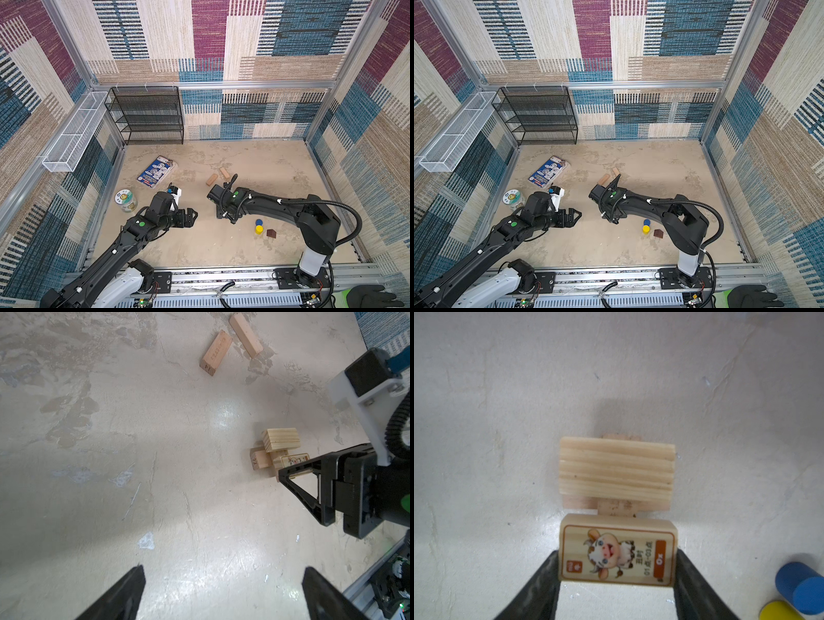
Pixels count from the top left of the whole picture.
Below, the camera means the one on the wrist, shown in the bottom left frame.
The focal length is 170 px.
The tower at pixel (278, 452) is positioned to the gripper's right.
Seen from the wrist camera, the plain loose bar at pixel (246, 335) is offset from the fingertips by 4.5 cm right.
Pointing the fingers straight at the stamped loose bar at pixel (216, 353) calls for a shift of 0.8 cm left and 10.5 cm up.
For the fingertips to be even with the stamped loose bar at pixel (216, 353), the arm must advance 25.0 cm.
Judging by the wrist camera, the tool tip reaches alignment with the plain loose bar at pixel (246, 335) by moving up.
